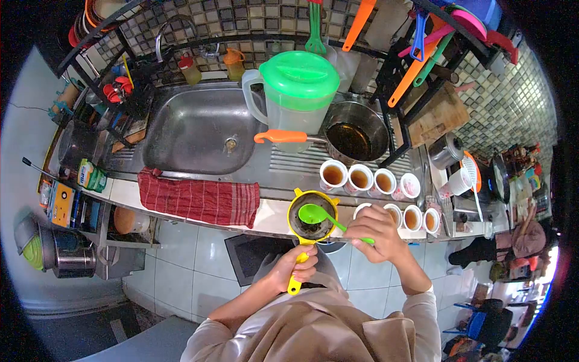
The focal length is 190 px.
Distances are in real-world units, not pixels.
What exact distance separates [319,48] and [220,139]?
0.526m

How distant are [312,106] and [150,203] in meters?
0.543

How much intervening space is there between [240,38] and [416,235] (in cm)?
89.7

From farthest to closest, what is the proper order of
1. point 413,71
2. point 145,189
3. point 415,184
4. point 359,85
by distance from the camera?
point 359,85
point 145,189
point 415,184
point 413,71

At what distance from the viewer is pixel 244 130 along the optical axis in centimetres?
70.6

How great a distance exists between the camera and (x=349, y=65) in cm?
45.0

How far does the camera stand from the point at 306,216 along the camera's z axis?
369mm

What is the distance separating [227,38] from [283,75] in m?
0.429

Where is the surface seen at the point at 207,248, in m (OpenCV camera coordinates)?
(-0.574, 0.471, 1.286)

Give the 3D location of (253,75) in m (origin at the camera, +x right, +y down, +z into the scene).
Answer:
(-0.056, -0.222, 0.320)

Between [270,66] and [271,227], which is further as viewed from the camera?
[271,227]

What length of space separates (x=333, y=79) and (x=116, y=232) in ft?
5.170

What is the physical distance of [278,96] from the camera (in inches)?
14.29

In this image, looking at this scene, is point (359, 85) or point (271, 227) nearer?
point (271, 227)

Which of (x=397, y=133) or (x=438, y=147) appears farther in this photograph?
(x=438, y=147)

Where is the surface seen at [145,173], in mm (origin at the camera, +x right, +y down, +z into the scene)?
(-455, -43, 493)

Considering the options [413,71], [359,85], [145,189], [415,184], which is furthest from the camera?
[359,85]

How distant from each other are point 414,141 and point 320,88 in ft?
0.961

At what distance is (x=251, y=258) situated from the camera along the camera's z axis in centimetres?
127.9

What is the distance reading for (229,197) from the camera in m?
0.487

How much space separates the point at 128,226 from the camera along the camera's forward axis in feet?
3.163

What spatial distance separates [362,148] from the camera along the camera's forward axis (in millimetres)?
543

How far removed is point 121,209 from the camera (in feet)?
3.287
